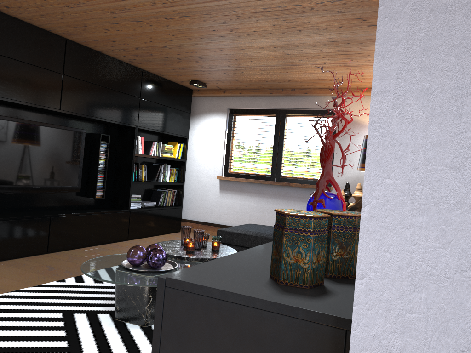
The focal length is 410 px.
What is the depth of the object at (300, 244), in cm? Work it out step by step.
Opposite edges: (302, 210), (296, 286)
Physical span ≈ 14.8 cm
Span in pixels = √((302 − 296)² + (286 − 210)²) = 76 px
Depth = focal length × physical span ÷ span in pixels = 410 × 14.8 ÷ 76 = 79.8 cm
